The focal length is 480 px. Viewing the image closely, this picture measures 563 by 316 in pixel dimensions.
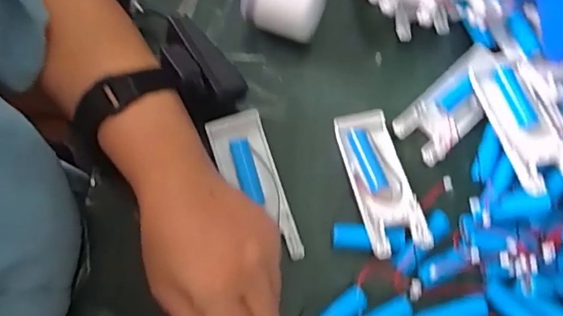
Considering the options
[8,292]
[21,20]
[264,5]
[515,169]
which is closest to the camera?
[8,292]

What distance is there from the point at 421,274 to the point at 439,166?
8.1 centimetres

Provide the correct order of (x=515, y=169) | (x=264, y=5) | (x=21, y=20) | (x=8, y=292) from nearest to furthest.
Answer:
(x=8, y=292), (x=21, y=20), (x=515, y=169), (x=264, y=5)

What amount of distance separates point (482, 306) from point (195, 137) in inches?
8.90

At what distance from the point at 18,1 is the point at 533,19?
37.6 centimetres

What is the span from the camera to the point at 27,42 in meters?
0.306

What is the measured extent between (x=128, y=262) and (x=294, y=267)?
0.381ft

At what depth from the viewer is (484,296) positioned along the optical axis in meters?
0.325

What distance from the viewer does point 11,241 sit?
10.30 inches

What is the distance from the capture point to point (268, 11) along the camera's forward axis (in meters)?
0.368

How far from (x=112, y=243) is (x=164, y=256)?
77mm

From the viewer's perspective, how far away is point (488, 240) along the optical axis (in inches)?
12.79

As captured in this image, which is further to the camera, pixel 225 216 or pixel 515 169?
pixel 515 169

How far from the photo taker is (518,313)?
32.1 centimetres

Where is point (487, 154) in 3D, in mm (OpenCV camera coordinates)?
(153, -3, 352)

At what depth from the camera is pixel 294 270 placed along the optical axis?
338 mm

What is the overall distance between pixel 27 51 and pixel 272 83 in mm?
173

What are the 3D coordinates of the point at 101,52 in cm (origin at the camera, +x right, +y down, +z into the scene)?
(-13.0, -7.6, 34.5)

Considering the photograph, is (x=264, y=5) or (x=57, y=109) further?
(x=264, y=5)

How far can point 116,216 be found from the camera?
34.4cm

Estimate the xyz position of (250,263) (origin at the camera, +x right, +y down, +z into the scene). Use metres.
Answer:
(-0.017, 0.060, 0.274)

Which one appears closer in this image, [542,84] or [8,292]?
[8,292]

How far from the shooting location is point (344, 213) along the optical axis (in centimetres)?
34.5
